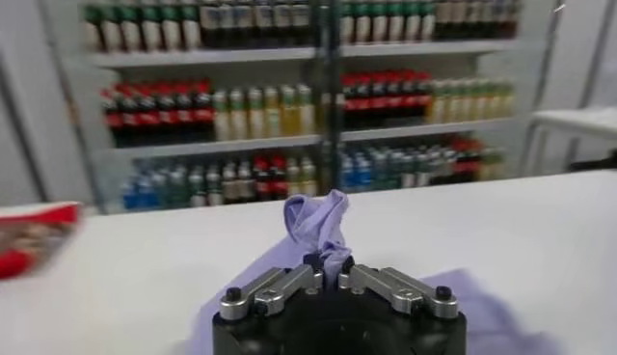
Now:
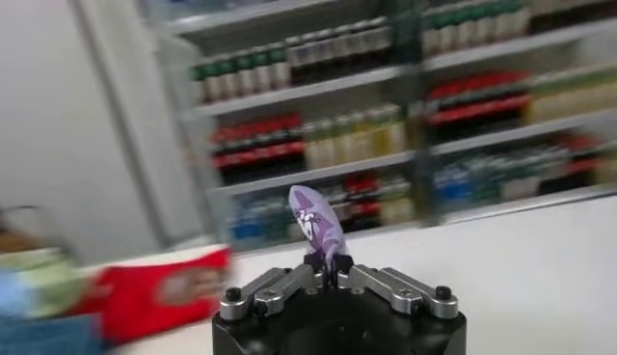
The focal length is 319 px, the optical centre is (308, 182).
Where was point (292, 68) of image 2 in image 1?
[205, 30]
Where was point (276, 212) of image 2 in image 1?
[176, 183]
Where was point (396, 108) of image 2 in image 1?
[308, 90]
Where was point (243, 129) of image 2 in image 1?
[146, 88]
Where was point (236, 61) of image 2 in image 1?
[141, 10]
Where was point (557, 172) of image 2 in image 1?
[449, 170]
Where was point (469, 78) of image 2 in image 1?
[383, 72]
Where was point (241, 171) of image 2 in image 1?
[139, 134]
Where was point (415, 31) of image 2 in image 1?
[334, 15]
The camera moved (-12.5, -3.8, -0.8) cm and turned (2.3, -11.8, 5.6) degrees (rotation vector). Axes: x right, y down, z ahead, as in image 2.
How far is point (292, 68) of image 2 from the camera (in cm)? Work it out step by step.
In image 1: (205, 30)
Lens distortion: small
Without the rotation = (205, 30) rotated by (-2.3, 11.8, -5.6) degrees = (262, 59)
Parallax in x = 262 - 292 = -30 px
Pixels from centre = 262 - 308 = -46 px
Depth = (focal length × move right - pixels from centre × move ahead) / parallax = (319 × (-12.5) - (-46) × (-0.8)) / (-30) = (-3987.5 - 36.8) / (-30) = -4024.3 / (-30) = 134.1 cm
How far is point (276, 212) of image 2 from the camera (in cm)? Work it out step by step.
In image 1: (176, 183)
Lens distortion: small
Without the rotation = (176, 183) rotated by (-2.3, 11.8, -5.6) degrees = (249, 204)
Parallax in x = 249 - 276 = -27 px
Pixels from centre = 249 - 308 = -59 px
Depth = (focal length × move right - pixels from centre × move ahead) / parallax = (319 × (-12.5) - (-59) × (-0.8)) / (-27) = (-3987.5 - 47.2) / (-27) = -4034.7 / (-27) = 149.4 cm
